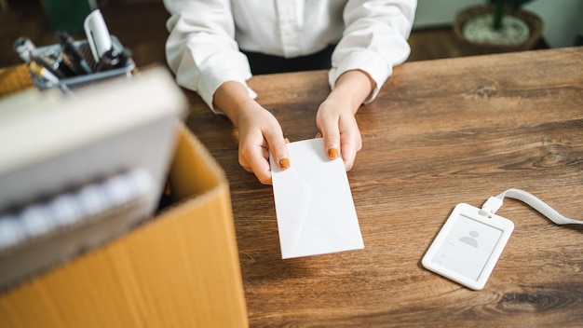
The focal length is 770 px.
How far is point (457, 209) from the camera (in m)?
0.954
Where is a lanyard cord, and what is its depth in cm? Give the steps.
Position in the image: (529, 201)
Edge pixels: (488, 198), (582, 221)
Apparent span = sqrt((582 - 488)^2 + (221 - 198)^2) = 97 px
Actual span: about 12.0 cm
Distance = focal length * actual span / apparent span = 770 * 12.0 / 97 = 95.3 cm
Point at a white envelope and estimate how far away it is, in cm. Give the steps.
Position in the image: (314, 203)
Edge pixels: (301, 141), (325, 252)
Apparent span = sqrt((325 - 301)^2 + (252 - 141)^2) = 114 px
Actual span: about 14.1 cm
Distance = focal length * actual span / apparent span = 770 * 14.1 / 114 = 95.2 cm
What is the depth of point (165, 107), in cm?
59.3
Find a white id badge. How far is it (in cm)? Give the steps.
Position in the image: (468, 246)
Edge pixels: (438, 273), (501, 216)
Apparent span = sqrt((501 - 438)^2 + (273 - 216)^2) = 85 px
Actual span: about 10.2 cm
Distance = focal length * actual span / apparent span = 770 * 10.2 / 85 = 92.4 cm
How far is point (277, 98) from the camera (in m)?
1.150
